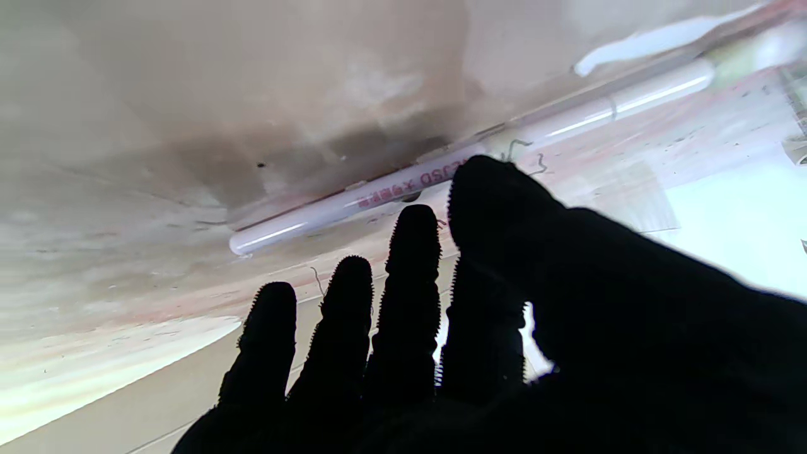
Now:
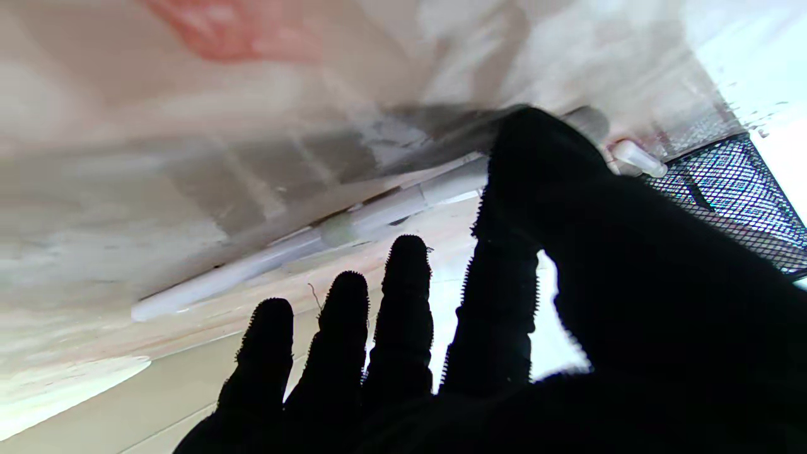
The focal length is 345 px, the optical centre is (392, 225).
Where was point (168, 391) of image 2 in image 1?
hidden
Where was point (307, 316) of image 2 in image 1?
hidden
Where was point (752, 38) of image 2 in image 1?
out of view
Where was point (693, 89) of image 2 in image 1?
out of view
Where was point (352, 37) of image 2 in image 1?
out of view
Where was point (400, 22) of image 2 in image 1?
out of view
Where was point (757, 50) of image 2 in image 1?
out of view
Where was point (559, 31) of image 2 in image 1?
out of view
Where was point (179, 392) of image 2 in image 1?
hidden
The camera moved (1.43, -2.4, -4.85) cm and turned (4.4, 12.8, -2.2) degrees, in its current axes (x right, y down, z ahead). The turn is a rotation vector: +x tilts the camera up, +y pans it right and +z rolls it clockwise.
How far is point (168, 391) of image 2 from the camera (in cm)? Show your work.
In image 1: hidden, so can't triangulate
Depth ≈ 36.0 cm
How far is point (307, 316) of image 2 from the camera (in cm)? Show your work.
In image 1: hidden, so can't triangulate
Depth ≈ 44.3 cm
